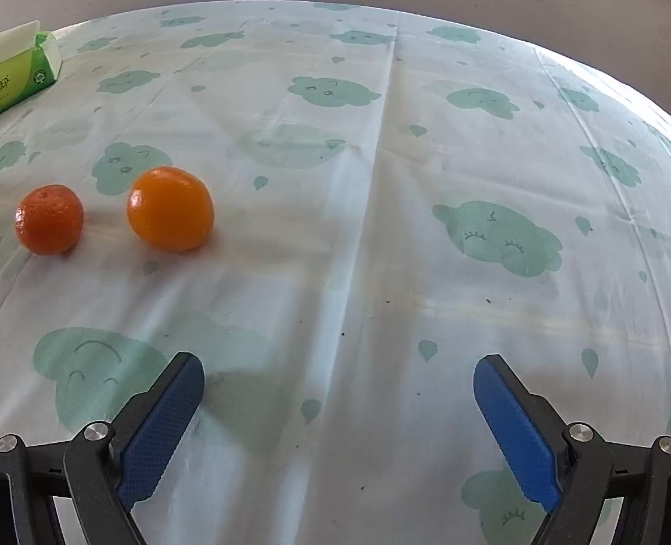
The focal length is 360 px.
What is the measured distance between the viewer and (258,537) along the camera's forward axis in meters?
0.088

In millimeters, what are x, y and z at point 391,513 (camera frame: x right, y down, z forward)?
(18, 77, 95)

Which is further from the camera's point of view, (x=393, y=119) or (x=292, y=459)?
(x=393, y=119)

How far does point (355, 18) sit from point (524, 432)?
43.3 centimetres

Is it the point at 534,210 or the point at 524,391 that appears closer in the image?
the point at 524,391

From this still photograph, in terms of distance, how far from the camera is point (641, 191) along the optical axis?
202 millimetres

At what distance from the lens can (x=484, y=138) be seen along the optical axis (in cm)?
21.0

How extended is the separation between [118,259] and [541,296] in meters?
0.194

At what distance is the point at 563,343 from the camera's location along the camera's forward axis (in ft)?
0.428

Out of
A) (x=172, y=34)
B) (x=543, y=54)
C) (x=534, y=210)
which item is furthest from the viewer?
(x=543, y=54)

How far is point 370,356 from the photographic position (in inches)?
4.94

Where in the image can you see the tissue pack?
(8, 84)

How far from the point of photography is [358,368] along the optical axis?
0.403 ft

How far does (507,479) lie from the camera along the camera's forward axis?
100 mm

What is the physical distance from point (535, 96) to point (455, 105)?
0.112 metres

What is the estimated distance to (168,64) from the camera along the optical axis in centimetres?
26.1

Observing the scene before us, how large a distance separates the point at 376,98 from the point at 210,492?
244mm

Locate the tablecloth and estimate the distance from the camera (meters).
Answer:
[394, 212], 0.166 meters

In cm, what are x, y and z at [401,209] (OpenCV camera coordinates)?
(3.1, -3.0, 16.7)
